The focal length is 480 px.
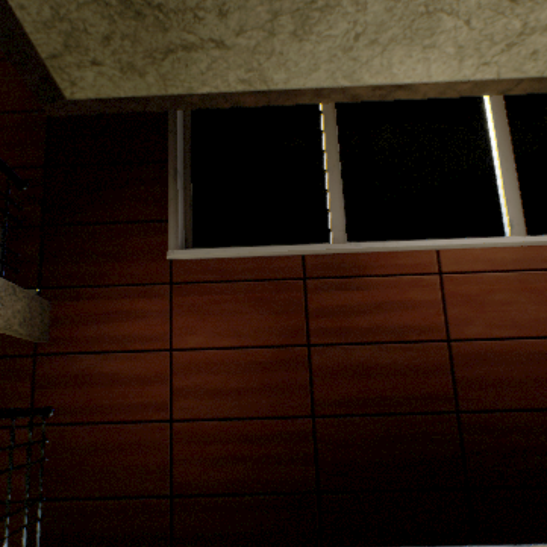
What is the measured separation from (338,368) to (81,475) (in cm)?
195

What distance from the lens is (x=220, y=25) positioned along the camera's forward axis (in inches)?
123

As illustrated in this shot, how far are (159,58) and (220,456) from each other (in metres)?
2.79

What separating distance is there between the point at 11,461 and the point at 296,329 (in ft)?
6.69

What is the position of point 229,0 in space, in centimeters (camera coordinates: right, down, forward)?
(-27, -161, 295)

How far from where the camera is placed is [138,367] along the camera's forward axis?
3420 mm

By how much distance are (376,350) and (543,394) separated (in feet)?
3.86

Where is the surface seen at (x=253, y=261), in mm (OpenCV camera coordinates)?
(-161, -83, 3669)

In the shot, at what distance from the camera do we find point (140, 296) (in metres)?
3.56

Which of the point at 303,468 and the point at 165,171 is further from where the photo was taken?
the point at 165,171

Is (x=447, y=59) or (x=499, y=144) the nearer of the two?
(x=447, y=59)

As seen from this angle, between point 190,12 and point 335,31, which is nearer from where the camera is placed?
point 190,12

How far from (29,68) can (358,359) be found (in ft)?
10.2

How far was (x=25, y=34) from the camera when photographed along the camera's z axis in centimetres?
304

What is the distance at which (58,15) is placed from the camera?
2.93 m

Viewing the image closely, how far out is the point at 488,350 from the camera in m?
3.59

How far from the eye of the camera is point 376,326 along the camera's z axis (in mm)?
3590

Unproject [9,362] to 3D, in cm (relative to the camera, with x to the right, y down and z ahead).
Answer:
(-194, 66, 338)

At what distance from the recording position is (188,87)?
369 centimetres

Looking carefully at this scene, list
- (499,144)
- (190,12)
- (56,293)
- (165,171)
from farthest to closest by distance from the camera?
1. (499,144)
2. (165,171)
3. (56,293)
4. (190,12)

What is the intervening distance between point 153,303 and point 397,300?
5.91 ft

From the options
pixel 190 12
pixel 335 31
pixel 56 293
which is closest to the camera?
pixel 190 12

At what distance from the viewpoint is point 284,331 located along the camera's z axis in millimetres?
3546
